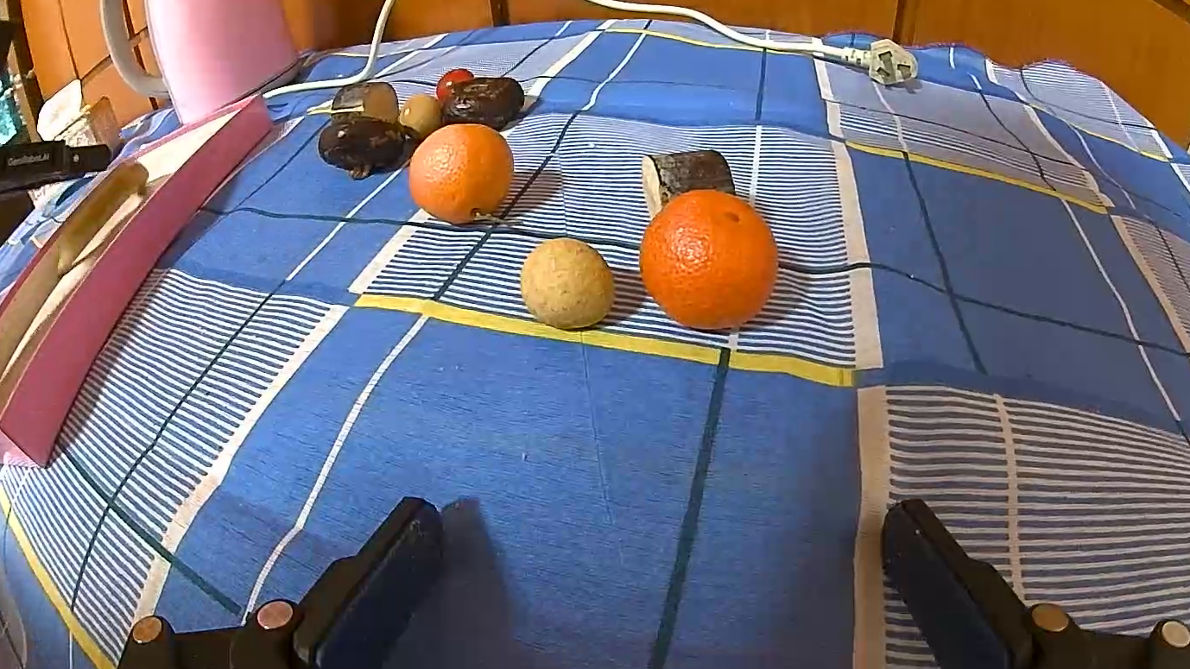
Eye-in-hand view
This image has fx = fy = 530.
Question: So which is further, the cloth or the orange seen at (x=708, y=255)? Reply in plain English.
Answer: Of the two, the cloth and the orange seen at (x=708, y=255), the farther is the cloth.

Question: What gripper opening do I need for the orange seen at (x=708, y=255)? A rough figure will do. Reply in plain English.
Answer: Width-wise, the orange seen at (x=708, y=255) comes in at 38 mm.

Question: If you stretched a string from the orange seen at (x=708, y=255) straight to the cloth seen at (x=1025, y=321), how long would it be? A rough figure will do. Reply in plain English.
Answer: The real-world distance between the orange seen at (x=708, y=255) and the cloth seen at (x=1025, y=321) is approximately 120 mm.

